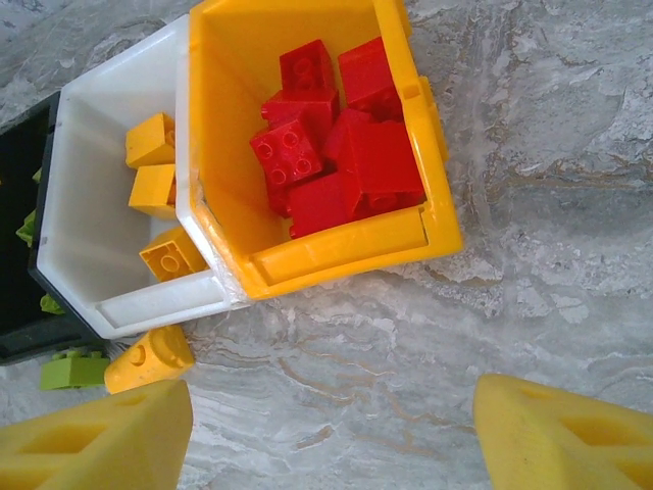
Which one are the fingertips closer to: the loose lime green brick at <71, 369> or the loose orange-yellow brick at <148, 359>?

Go with the loose orange-yellow brick.

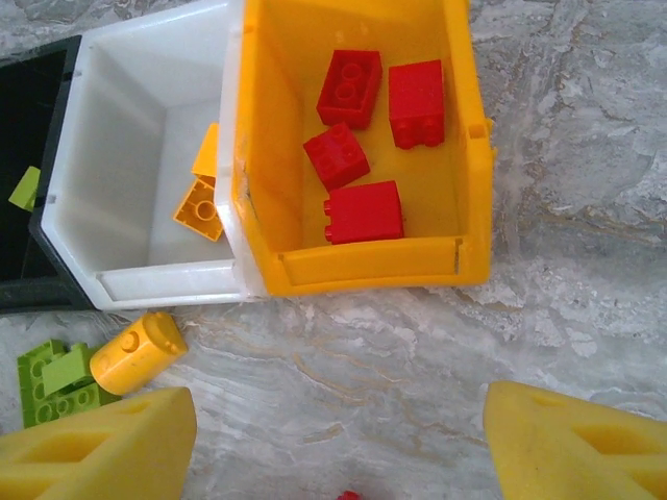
Which one are the fingertips closer to: the white container at <157, 284> or the orange-yellow container at <365, 269>?

Go with the orange-yellow container.

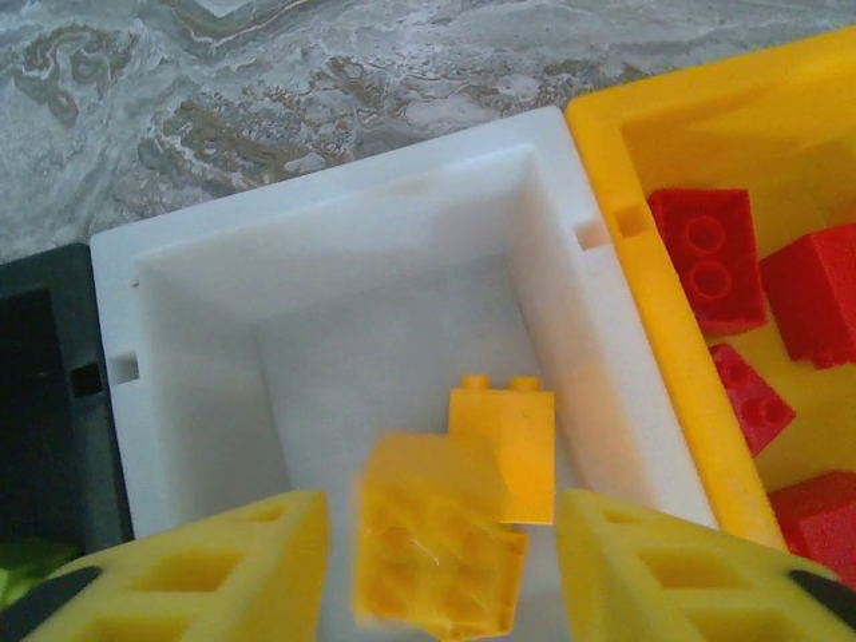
Which one are the fingertips closer to: the black container at <47, 401> or the white container at <336, 228>?

Go with the white container.

